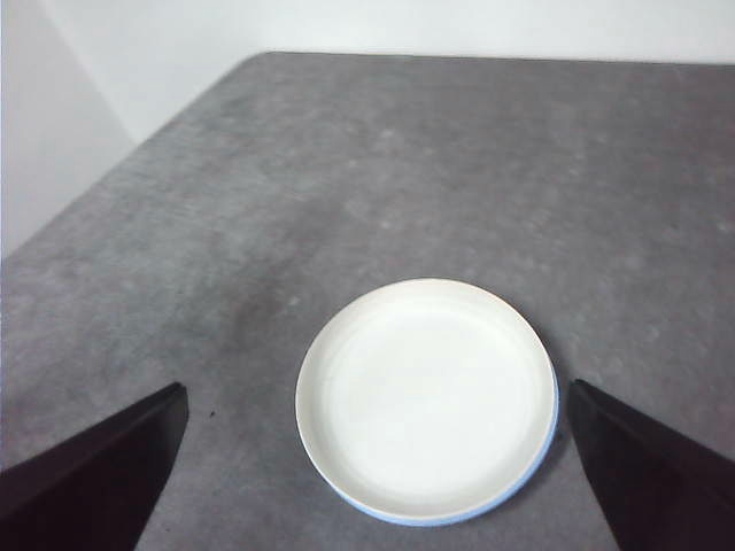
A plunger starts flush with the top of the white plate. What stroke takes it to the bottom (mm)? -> 20
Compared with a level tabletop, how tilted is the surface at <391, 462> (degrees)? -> 4
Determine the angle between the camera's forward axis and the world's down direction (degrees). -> 44
